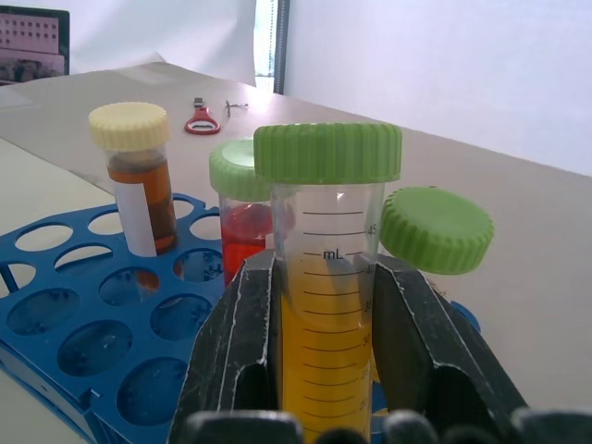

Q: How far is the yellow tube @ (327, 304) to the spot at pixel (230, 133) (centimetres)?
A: 43.1
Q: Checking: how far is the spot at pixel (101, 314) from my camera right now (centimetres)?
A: 16.4
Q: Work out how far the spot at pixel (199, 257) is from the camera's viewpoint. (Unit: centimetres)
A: 20.8
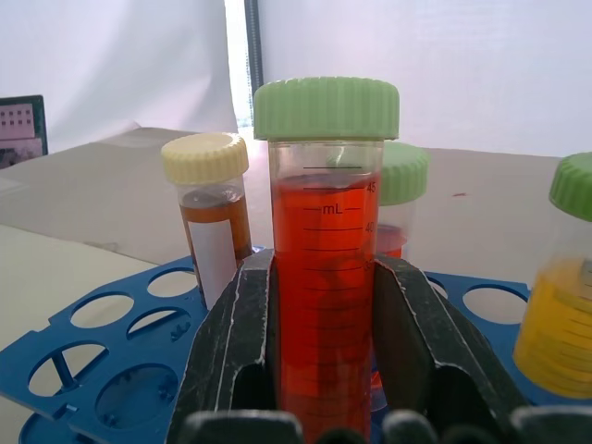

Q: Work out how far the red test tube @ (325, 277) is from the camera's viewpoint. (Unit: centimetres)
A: 8.1
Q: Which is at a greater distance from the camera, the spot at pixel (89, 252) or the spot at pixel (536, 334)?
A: spot at pixel (89, 252)
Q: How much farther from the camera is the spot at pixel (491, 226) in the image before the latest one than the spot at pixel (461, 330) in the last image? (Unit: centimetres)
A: 5.3
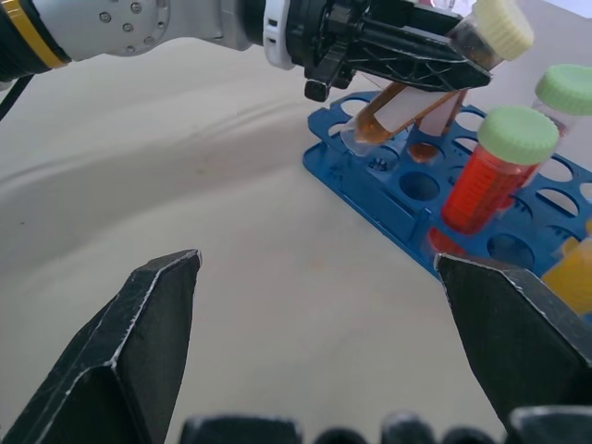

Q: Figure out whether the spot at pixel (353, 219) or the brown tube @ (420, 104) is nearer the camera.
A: brown tube @ (420, 104)
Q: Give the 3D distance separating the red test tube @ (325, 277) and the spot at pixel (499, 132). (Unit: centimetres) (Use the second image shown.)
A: 76.2
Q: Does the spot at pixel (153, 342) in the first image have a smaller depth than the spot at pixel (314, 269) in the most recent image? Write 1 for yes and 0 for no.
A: 1
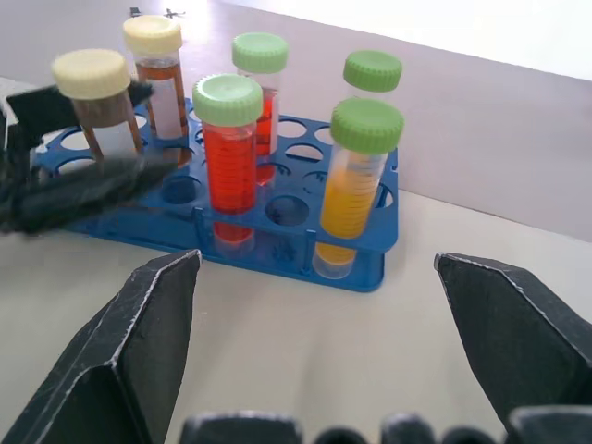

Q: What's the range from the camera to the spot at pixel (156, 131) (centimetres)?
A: 27.1
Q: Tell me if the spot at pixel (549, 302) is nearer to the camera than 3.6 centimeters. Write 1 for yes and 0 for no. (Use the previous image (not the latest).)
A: 0
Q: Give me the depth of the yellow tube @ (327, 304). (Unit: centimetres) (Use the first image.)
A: 8.5
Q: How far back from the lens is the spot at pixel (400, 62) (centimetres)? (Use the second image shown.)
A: 73.9
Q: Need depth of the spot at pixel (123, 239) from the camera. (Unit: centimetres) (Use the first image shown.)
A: 21.2
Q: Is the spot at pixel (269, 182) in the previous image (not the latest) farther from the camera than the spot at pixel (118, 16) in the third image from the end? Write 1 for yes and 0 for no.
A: 0
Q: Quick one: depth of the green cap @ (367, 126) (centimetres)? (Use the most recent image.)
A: 17.1
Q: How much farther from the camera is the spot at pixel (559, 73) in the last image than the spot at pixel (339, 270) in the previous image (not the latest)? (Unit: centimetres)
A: 32.8
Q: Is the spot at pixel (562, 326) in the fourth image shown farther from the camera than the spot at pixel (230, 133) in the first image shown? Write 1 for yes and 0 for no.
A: 0
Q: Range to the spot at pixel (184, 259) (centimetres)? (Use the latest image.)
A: 8.8
